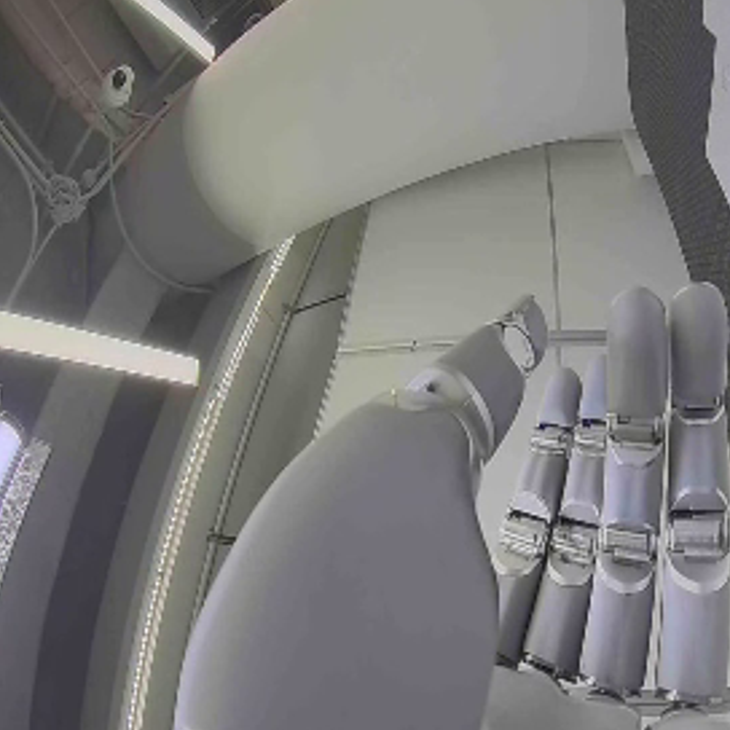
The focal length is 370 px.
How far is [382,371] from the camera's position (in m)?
1.338

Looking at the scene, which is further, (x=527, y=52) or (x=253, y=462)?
(x=253, y=462)

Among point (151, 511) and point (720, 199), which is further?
point (151, 511)

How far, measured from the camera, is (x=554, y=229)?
1.330 metres

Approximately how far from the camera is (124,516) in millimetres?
1293

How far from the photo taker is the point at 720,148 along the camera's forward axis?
0.211m

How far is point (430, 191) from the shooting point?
188.4 cm

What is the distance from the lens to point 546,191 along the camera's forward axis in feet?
4.861

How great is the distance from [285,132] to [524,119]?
0.935m

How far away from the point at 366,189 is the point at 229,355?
2.883 feet

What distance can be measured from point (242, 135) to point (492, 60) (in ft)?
3.237

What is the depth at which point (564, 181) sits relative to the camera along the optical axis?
1.471 m

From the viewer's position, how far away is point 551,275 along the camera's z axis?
120.7 cm

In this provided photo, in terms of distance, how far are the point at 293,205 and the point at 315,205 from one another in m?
0.100

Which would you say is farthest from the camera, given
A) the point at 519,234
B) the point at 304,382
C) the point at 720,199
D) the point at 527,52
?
the point at 304,382

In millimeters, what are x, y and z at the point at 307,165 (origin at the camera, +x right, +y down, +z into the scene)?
(-268, -693, 1548)

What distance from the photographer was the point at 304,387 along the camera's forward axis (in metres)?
1.822

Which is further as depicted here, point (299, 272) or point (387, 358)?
point (299, 272)

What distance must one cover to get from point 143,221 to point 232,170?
55.4 centimetres

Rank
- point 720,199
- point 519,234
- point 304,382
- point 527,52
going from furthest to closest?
point 304,382, point 519,234, point 527,52, point 720,199

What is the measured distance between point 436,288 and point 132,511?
4.570 feet

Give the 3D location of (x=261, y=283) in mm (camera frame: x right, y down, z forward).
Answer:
(-580, -373, 2049)

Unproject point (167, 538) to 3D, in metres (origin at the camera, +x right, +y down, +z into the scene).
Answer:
(-0.785, 0.487, 1.266)
